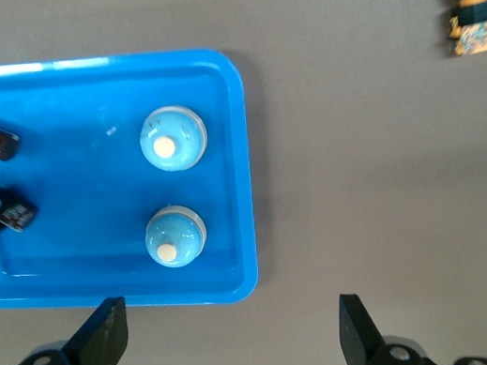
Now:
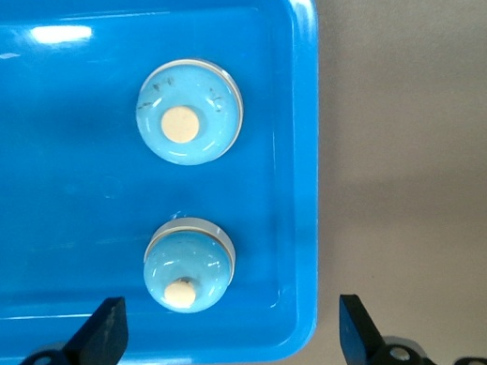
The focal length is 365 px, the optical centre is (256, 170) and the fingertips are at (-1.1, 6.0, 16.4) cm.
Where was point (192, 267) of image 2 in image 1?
[175, 236]
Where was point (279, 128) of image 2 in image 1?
[227, 147]
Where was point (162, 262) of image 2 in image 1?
[156, 233]
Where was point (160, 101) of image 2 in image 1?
[153, 133]
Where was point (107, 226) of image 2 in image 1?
[121, 211]
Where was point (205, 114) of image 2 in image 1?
[179, 140]
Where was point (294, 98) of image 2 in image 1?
[231, 130]
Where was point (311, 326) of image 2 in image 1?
[255, 279]
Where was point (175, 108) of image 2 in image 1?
[161, 137]
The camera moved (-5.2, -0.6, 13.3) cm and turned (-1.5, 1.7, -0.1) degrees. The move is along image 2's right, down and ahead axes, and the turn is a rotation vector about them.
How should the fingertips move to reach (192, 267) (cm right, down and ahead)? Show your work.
Match in image 1: (175, 236)
Lens distortion: small
Without the rotation = (175, 236) rotated by (1.5, -1.7, 0.1) degrees = (164, 226)
Shift in y = 226 − 267 = -41 px
Pixels from centre = 226 − 170 = 56 px
Depth = (focal length × move down − pixels from centre × move ahead) ÷ shift = (365 × (-0.6) − 56 × 13.3) ÷ (-41) = (-219 − 744.8) ÷ (-41) = -963.8 ÷ (-41) = 23.5 cm
Right of the camera = (x − centre x) × depth ÷ focal length = (192 − 256) × 23.5 ÷ 365 = -4.1 cm
Down from the camera = (y − centre y) × depth ÷ focal length = (267 − 170) × 23.5 ÷ 365 = 6.2 cm
Offset = (right, down, depth) − fingertips = (-4.1, 6.2, 23.5) − (-1.1, 6.0, 16.4) = (-3.0, 0.2, 7.1) cm
Between the fingers? no
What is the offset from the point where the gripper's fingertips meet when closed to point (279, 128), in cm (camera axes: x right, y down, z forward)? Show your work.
Match in image 1: (227, 147)
Lens distortion: small
Without the rotation = (227, 147) rotated by (1.5, -1.7, 0.1) degrees = (216, 137)
Shift in x = 216 − 279 = -63 px
Pixels from centre = 216 − 256 = -40 px
Depth = (focal length × move right − pixels from centre × move ahead) ÷ shift = (365 × (-5.2) − (-40) × 13.3) ÷ (-63) = (-1898 − (-532)) ÷ (-63) = -1366 ÷ (-63) = 21.7 cm
Right of the camera = (x − centre x) × depth ÷ focal length = (279 − 256) × 21.7 ÷ 365 = 1.4 cm
Down from the camera = (y − centre y) × depth ÷ focal length = (128 − 170) × 21.7 ÷ 365 = -2.5 cm
Offset = (right, down, depth) − fingertips = (1.4, -2.5, 21.7) − (-1.1, 6.0, 16.4) = (2.5, -8.5, 5.3) cm
Between the fingers? no
